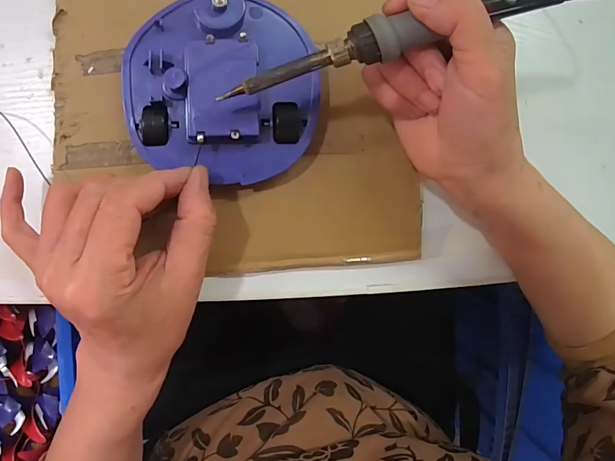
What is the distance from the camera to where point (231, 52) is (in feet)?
0.705

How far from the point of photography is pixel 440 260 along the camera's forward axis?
0.936 feet

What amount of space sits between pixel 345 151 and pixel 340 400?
202 millimetres

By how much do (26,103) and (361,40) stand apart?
198 millimetres

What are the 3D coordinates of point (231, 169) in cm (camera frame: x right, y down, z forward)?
(-4.0, -3.2, 23.0)

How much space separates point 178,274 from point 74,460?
0.507ft

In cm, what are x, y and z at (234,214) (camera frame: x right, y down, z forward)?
(-4.1, -0.9, 24.8)

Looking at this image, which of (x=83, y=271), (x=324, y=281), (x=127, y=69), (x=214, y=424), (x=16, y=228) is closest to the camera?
(x=83, y=271)

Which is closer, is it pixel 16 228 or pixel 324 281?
pixel 16 228

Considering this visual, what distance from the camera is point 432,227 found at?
0.279m

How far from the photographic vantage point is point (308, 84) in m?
0.236

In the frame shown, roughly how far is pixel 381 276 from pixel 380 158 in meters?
0.072

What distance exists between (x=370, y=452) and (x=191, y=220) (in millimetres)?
220

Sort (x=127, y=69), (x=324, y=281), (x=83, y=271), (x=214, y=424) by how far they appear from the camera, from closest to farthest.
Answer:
1. (x=83, y=271)
2. (x=127, y=69)
3. (x=324, y=281)
4. (x=214, y=424)

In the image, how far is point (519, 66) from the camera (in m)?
0.285

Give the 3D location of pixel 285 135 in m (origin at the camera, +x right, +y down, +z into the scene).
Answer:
(-0.011, -0.051, 0.236)

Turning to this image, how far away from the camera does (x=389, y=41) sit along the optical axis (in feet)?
0.598

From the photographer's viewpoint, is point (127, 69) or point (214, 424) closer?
point (127, 69)

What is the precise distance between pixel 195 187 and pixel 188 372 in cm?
32.5

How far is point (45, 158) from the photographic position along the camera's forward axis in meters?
0.227

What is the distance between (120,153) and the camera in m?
0.231

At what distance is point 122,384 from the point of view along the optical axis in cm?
21.3
